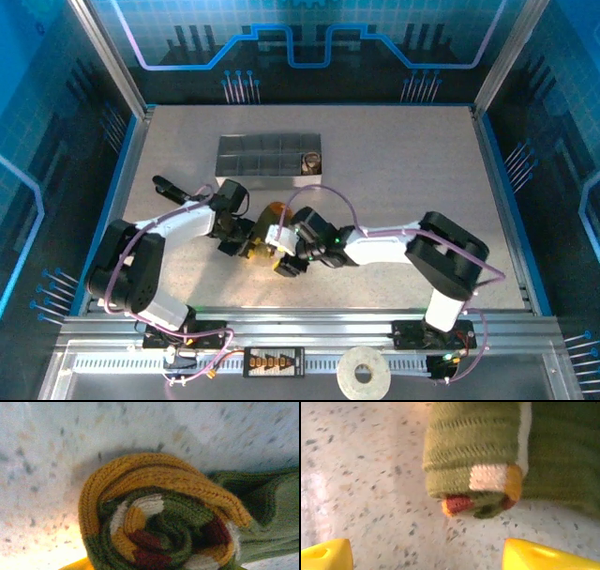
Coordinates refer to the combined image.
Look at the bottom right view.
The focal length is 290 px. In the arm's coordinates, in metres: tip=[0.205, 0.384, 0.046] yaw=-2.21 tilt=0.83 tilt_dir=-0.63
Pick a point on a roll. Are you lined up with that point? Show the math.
Roll: at (475, 443)
Going straight down, the gripper lands at: (428, 555)
Gap right in the image ≈ 0.018 m
Gap up in the image ≈ 0.037 m
Image right, in the arm's axes = (cos(yaw), sin(yaw)) = (cos(-2.21), sin(-2.21)) = (-0.597, -0.803)
Image up, in the arm's axes = (-sin(yaw), cos(yaw)) = (0.803, -0.597)
Move = gap right * image right + gap up * image up = 0.018 * (-0.597, -0.803) + 0.037 * (0.803, -0.597) = (0.019, -0.037) m
Target = tip + move = (0.205, 0.384) + (0.019, -0.037) = (0.224, 0.347) m
Distance to move = sqrt(0.019^2 + (-0.037)^2) = 0.042 m
Lined up (within 0.02 m)? 0.042 >= 0.02, so no
